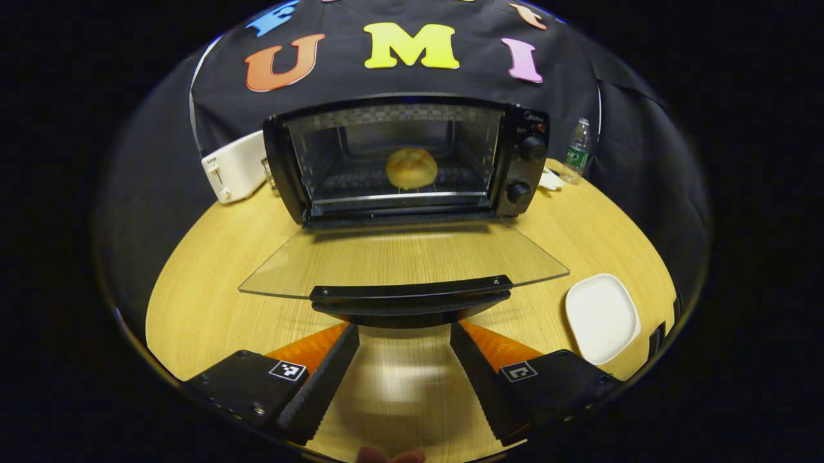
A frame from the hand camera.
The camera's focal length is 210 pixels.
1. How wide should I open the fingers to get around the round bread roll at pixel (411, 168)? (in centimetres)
Around 6.6 centimetres, I'd say.
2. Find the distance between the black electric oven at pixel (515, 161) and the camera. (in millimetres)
It's 200 millimetres away.
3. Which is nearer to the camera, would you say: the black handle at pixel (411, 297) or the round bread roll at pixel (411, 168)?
Going with the black handle.
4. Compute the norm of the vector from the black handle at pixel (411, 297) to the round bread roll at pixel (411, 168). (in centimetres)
My estimate is 19.0 centimetres.
